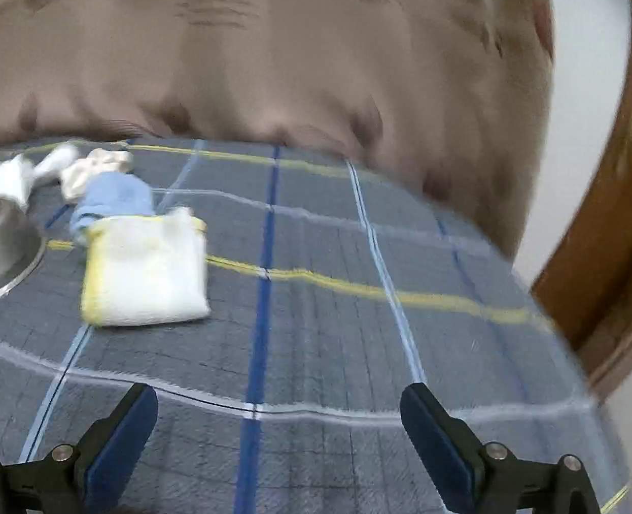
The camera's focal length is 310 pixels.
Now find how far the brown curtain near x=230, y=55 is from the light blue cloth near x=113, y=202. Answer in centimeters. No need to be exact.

28 centimeters

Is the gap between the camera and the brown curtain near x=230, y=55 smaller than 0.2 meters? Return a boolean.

False

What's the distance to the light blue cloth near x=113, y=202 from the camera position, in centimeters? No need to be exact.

19 centimeters

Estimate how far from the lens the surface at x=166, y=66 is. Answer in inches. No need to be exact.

13 inches

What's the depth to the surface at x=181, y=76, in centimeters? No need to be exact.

35 centimeters

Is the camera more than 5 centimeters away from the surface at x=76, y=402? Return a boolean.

True

